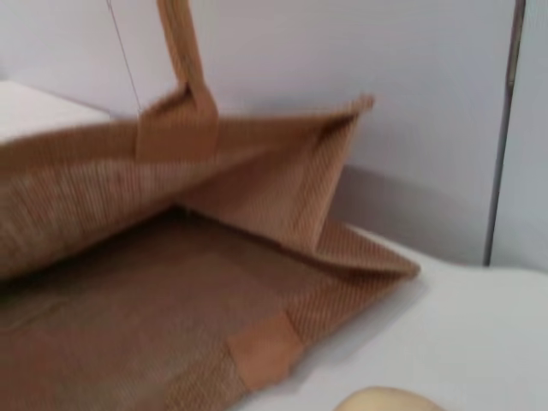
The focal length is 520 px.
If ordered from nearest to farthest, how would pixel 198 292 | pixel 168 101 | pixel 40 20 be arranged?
pixel 168 101, pixel 198 292, pixel 40 20

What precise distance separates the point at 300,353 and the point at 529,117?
0.547ft

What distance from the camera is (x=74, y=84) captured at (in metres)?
0.61

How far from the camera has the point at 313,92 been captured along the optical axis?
358 mm

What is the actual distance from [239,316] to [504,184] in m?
0.17

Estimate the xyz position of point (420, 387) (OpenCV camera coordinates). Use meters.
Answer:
(0.062, 0.079, 0.230)

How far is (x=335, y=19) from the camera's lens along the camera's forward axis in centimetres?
31.9

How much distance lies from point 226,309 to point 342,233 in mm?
76

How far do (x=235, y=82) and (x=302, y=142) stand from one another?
180 mm

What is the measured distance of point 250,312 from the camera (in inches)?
10.71

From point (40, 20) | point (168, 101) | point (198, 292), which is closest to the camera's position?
point (168, 101)

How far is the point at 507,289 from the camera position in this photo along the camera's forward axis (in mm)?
271

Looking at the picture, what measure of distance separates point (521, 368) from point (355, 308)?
7.8cm

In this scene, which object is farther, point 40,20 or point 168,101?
point 40,20

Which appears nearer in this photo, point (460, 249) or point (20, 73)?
point (460, 249)

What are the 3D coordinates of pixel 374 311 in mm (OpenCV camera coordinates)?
(49, 54, 269)

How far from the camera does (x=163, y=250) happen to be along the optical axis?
0.33 m

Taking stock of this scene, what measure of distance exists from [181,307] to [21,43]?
1.690ft

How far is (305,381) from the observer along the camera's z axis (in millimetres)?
239

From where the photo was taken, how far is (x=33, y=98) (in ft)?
2.21

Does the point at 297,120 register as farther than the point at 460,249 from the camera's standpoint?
No

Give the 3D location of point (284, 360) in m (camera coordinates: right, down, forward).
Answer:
(0.002, 0.072, 0.242)

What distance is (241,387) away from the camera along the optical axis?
0.777ft
